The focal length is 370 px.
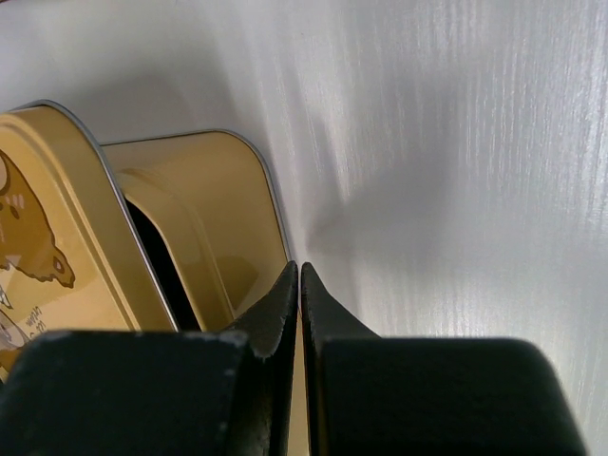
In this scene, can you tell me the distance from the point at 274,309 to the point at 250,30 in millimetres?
94

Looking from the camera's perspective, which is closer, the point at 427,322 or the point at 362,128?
the point at 362,128

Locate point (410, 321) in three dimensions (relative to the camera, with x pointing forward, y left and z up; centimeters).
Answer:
(15.6, -4.4, -4.0)

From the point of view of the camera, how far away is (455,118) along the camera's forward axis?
0.369 feet

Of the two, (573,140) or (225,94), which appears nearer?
(573,140)

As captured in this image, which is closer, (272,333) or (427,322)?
(272,333)

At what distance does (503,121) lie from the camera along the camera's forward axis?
4.24 inches

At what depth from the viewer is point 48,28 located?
16.3 cm

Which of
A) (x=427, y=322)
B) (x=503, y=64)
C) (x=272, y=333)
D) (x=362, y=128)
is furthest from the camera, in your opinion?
(x=427, y=322)

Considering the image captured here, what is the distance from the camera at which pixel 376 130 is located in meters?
0.124

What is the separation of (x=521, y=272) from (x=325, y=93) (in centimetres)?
9.0

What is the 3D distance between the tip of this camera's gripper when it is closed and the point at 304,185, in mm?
35

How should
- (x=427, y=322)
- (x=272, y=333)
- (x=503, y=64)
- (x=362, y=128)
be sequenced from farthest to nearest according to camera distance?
(x=427, y=322)
(x=362, y=128)
(x=503, y=64)
(x=272, y=333)

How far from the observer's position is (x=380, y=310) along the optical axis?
160mm

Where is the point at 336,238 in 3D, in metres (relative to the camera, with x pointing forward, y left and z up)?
(0.152, -0.013, -0.005)

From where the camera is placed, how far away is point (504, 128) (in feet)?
0.355

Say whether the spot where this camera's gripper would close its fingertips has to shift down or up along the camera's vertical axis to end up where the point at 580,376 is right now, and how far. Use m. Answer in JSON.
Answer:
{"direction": "down", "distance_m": 0.037}

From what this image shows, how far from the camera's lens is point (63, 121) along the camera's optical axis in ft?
0.318

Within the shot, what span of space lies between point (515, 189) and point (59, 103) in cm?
20.6

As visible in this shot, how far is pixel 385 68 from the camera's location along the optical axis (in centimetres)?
11.4

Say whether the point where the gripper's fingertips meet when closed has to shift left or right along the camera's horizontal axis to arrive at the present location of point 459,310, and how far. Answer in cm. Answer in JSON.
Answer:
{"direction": "right", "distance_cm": 6.2}

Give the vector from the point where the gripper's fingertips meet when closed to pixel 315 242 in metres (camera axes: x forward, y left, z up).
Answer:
(0.008, -0.007, 0.012)

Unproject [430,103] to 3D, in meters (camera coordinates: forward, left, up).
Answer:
(0.113, -0.038, 0.038)

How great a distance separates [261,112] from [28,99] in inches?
5.51

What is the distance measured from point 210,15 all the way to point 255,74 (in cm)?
2.5

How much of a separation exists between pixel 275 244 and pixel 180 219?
5.1 cm

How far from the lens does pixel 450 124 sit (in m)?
0.114
